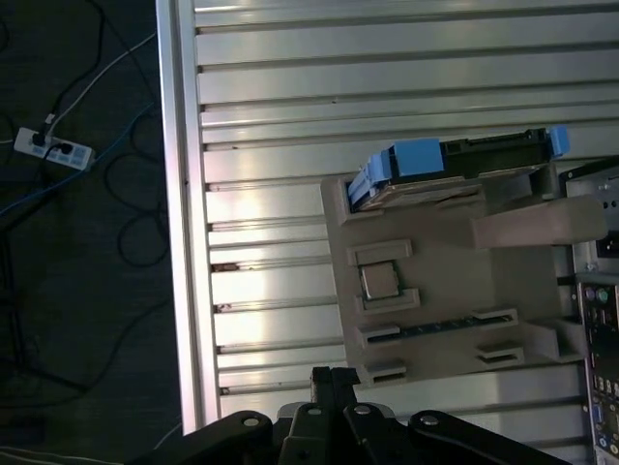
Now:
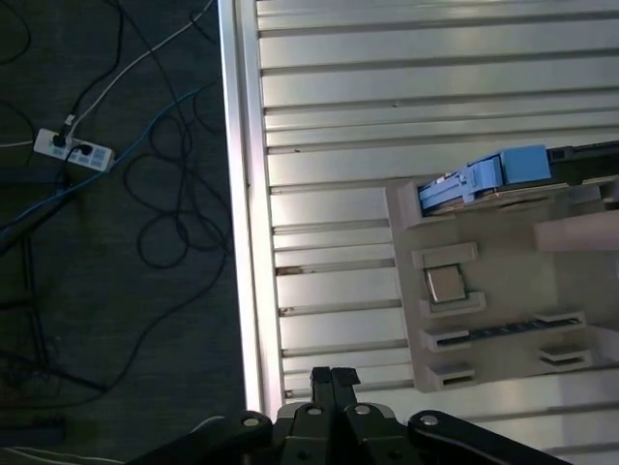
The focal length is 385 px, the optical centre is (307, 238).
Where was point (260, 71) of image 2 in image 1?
[197, 67]
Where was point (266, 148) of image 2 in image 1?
[203, 145]
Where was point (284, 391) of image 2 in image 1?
[220, 388]
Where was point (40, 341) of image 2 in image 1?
[19, 340]
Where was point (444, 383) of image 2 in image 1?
[374, 380]
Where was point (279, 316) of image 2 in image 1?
[213, 312]
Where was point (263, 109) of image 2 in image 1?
[200, 106]
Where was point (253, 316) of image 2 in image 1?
[188, 312]
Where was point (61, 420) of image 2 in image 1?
[40, 420]
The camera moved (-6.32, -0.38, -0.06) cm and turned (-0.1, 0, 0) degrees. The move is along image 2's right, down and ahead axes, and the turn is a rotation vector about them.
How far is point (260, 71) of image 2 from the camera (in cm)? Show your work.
Same point in image 1: (197, 67)
Lens distortion: small
Without the rotation = (197, 67) rotated by (0.1, 0, 0) degrees = (197, 66)
Disparity in x = 197 - 260 = -63 px
Pixels from centre = 197 - 307 = -110 px
Depth = (focal length × move right - pixels from centre × move ahead) / disparity = (385 × (-6.32) - (-110) × (-0.06)) / (-63) = (-2433.2 - 6.6) / (-63) = -2439.8 / (-63) = 38.7 cm
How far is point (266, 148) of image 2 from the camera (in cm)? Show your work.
Same point in image 1: (203, 145)
Lens distortion: small
Without the rotation = (203, 145) rotated by (0.1, 0, 0) degrees = (203, 144)
Disparity in x = 203 - 266 = -63 px
Pixels from centre = 203 - 307 = -104 px
Depth = (focal length × move right - pixels from centre × move ahead) / disparity = (385 × (-6.32) - (-104) × (-0.06)) / (-63) = (-2433.2 - 6.24) / (-63) = -2439.44 / (-63) = 38.7 cm
